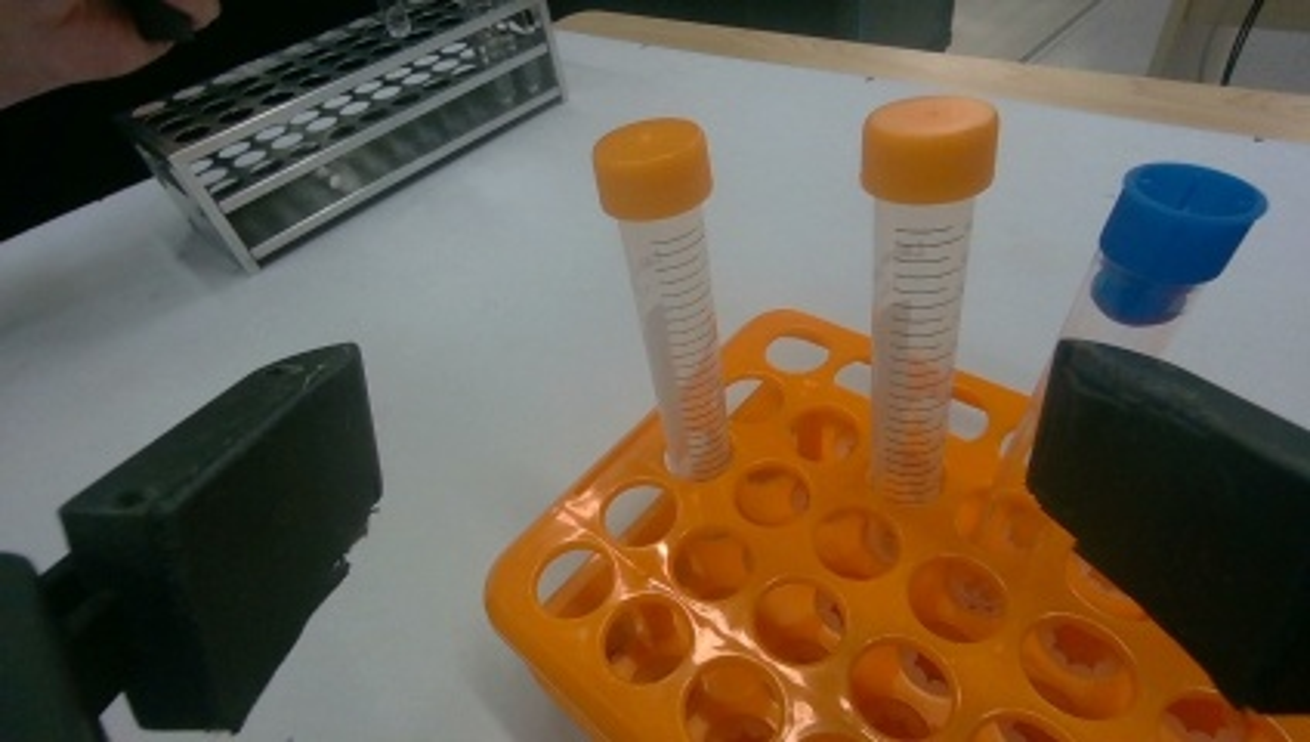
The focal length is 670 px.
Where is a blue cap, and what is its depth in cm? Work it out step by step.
Pixel: (1184, 214)
Edge pixels: (1117, 206), (1215, 275)
Apparent span = √((1215 − 1117)² + (275 − 206)²) = 120 px
Real span ≈ 1.5 cm
Distance = focal length × real span / apparent span = 670 × 1.5 / 120 = 8.4 cm
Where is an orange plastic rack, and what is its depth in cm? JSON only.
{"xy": [743, 607], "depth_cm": 14.1}
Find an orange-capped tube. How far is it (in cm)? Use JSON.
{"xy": [653, 156], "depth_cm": 11.6}
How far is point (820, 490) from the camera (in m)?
0.158
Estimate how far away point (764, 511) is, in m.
0.163
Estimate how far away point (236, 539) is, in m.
0.062
